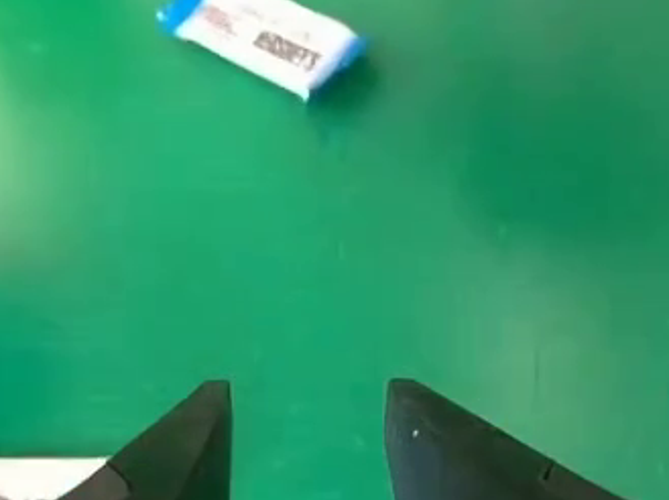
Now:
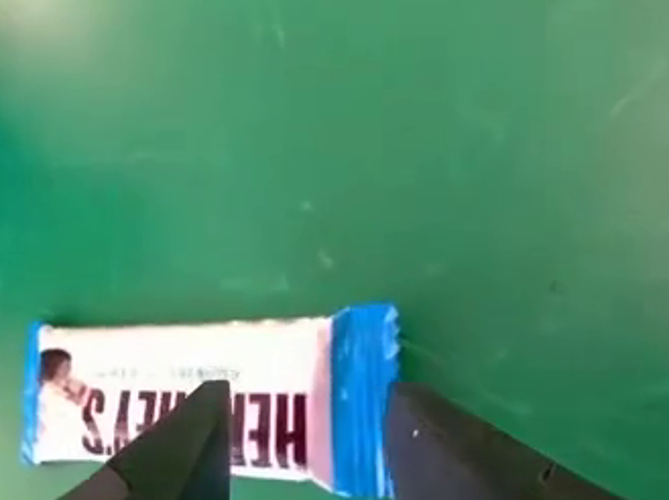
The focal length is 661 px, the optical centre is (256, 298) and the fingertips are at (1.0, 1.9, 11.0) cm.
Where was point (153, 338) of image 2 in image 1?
[50, 465]
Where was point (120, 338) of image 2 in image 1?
[31, 463]
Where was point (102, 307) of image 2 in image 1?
[14, 443]
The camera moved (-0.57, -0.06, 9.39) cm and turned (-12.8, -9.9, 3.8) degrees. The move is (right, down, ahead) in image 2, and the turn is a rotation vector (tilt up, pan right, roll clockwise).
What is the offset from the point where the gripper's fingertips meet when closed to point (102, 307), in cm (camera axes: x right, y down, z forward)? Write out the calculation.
Match in image 1: (14, 443)
Lens distortion: small
Without the rotation = (14, 443) rotated by (12.8, 9.9, -3.8) degrees = (146, 301)
Disparity in x = 146 - 102 = 44 px
Pixels from centre = 146 - 256 = -110 px
Depth = (focal length * move right - pixels from centre * move ahead) / disparity = (661 * (-0.57) - (-110) * 9.39) / 44 = (-376.77 - (-1032.9)) / 44 = 656.13 / 44 = 14.9 cm
Right of the camera = (x - centre x) * depth / focal length = (102 - 256) * 14.9 / 661 = -3.5 cm
Down from the camera = (y - centre y) * depth / focal length = (307 - 298) * 14.9 / 661 = 0.2 cm
Offset = (right, down, depth) - fingertips = (-3.5, 0.2, 14.9) - (1.0, 1.9, 11.0) = (-4.5, -1.7, 3.9) cm
If I closed now, would that point be between the fingertips? no
